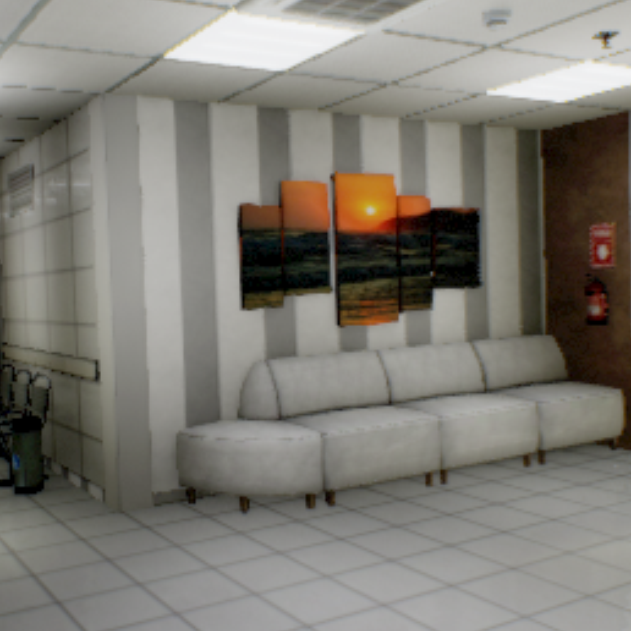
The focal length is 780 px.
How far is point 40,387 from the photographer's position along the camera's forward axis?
24.0 ft

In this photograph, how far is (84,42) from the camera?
4.66m

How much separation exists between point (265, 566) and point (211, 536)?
0.69 m

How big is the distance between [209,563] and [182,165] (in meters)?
3.18

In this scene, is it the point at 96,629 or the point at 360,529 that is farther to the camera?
the point at 360,529

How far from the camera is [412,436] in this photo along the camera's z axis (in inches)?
262

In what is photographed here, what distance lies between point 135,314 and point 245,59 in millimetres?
2117

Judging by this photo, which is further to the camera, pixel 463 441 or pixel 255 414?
pixel 463 441

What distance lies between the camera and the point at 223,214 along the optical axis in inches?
259

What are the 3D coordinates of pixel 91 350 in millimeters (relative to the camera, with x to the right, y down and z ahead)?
(-1925, 299, 6424)

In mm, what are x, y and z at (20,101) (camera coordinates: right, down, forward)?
(-2365, -1710, 5932)

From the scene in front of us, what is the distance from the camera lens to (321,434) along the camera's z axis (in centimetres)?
616

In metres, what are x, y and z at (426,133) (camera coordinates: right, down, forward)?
(1.02, -1.79, 7.93)

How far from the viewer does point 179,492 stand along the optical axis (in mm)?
6344

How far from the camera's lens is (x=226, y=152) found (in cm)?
659

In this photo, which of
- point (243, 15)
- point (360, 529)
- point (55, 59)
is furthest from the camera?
point (360, 529)

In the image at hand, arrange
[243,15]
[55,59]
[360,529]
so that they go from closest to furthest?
[243,15] < [55,59] < [360,529]

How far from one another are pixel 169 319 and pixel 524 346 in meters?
4.00

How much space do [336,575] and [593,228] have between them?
5165 mm

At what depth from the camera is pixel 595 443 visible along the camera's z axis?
8.59 m

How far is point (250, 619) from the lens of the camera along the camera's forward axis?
162 inches

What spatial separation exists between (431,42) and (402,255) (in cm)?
267

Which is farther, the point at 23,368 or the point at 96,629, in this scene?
the point at 23,368
